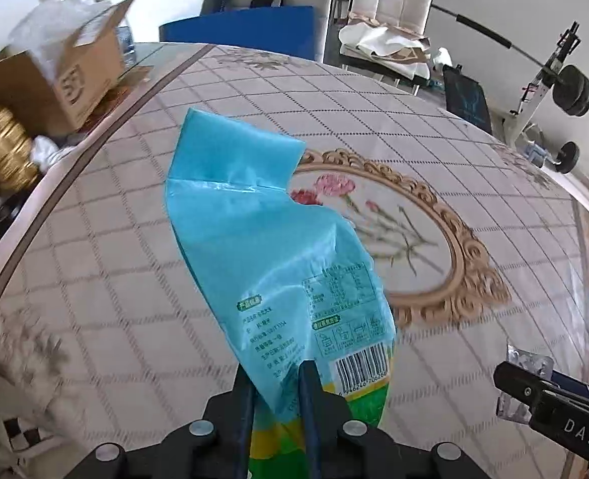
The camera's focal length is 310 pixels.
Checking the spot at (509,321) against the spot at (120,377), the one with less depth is the spot at (120,377).
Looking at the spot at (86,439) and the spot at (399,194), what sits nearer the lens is the spot at (86,439).
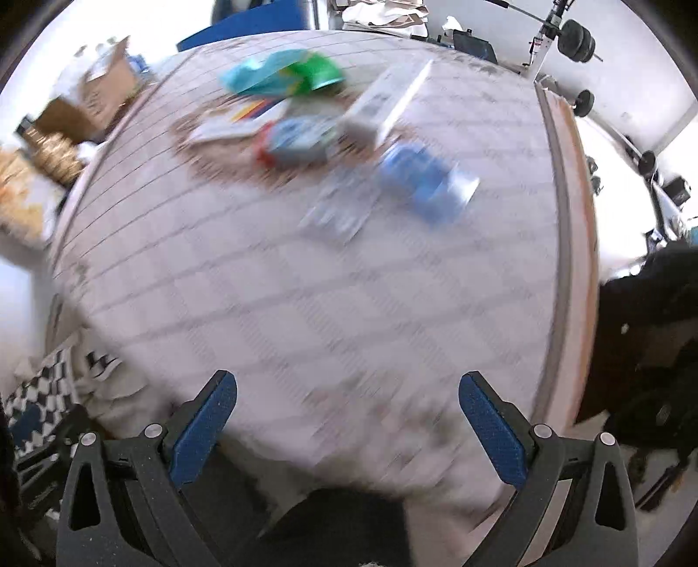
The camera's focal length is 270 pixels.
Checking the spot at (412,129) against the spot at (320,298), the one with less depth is the spot at (320,298).
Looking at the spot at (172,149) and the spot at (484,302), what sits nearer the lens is the spot at (484,302).
